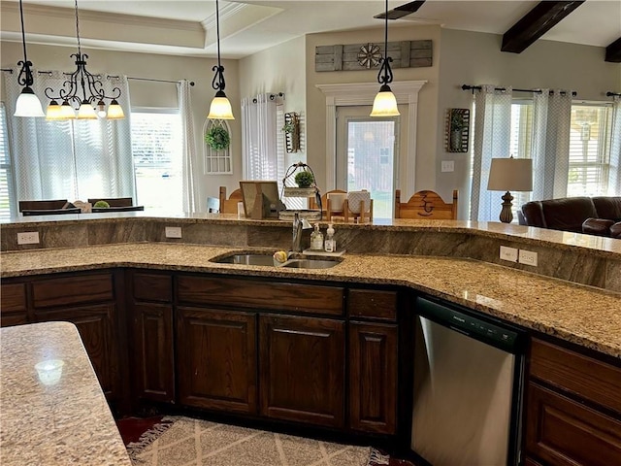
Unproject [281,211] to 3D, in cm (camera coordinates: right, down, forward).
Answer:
(-18, -14, 312)

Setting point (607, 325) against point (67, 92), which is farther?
point (67, 92)

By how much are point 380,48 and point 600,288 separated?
13.0 ft

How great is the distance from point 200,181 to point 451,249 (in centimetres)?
487

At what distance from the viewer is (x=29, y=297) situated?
2.55 metres

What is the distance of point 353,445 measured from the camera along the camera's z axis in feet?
8.39

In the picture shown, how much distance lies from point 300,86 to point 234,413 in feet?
13.3

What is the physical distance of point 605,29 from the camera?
6.02m

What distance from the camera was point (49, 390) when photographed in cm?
109

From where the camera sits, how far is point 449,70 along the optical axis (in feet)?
17.8

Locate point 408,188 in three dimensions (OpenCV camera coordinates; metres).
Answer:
(1.09, -0.49, 5.54)

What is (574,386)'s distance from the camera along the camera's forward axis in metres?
1.60

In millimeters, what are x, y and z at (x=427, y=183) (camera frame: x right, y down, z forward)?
(1294, -553, 5531)

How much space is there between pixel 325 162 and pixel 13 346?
4.62 metres

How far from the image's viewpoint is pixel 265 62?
21.0 ft

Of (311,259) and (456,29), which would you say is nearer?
(311,259)

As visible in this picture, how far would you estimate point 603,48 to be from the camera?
21.1 feet

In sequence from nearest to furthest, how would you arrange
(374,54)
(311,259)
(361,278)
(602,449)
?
(602,449) < (361,278) < (311,259) < (374,54)

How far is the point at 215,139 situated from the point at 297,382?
487cm

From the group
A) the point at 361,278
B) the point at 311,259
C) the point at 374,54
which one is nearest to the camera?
the point at 361,278

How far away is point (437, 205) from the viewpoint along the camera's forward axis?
4324 mm

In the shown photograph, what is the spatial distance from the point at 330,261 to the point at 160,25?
4.52 m

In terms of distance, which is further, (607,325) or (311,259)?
(311,259)
